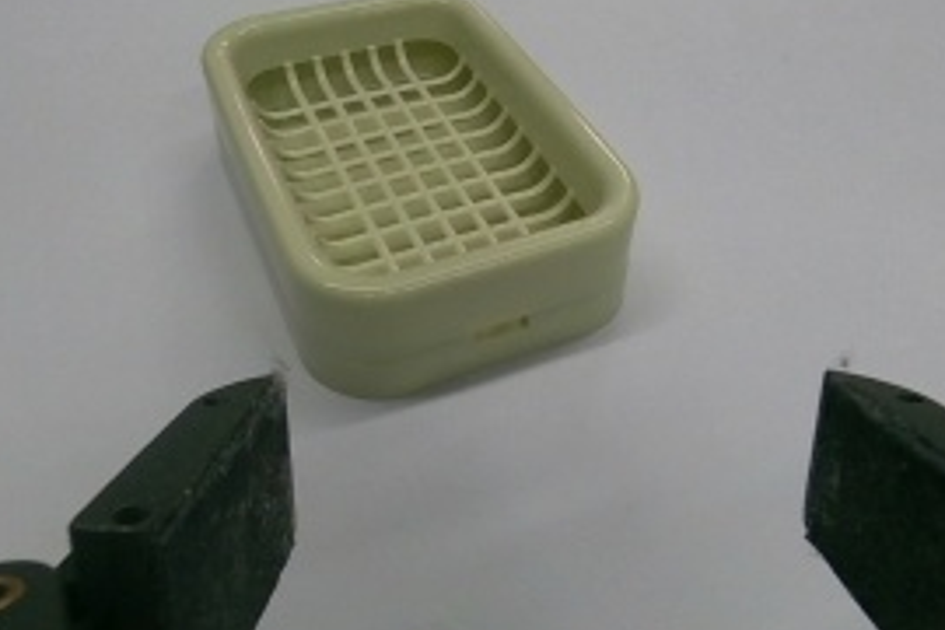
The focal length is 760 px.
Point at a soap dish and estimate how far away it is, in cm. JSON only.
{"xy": [439, 194], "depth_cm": 20.0}
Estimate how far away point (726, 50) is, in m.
0.280
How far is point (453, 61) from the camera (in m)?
0.238
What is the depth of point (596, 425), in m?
0.176
